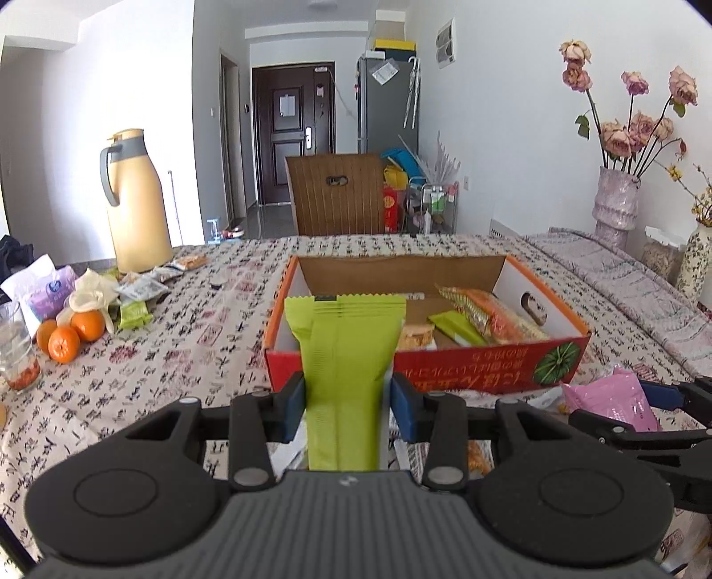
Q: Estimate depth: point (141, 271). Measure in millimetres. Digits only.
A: 606
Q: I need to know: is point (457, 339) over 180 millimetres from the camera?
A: yes
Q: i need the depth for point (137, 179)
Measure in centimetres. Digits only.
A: 54.4
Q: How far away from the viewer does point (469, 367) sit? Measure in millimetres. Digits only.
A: 280
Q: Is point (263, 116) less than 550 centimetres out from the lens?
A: yes
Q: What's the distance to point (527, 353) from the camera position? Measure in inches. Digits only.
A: 10.9
